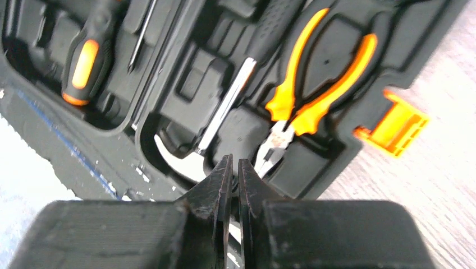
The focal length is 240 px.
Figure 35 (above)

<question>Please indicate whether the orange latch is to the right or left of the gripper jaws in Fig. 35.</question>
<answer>right</answer>
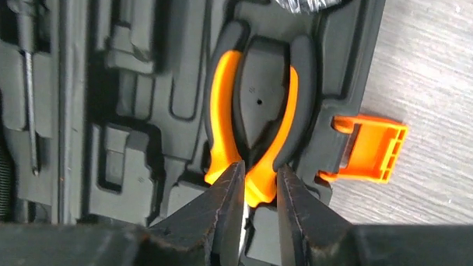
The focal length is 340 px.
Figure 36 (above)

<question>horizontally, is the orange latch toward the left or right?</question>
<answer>right</answer>
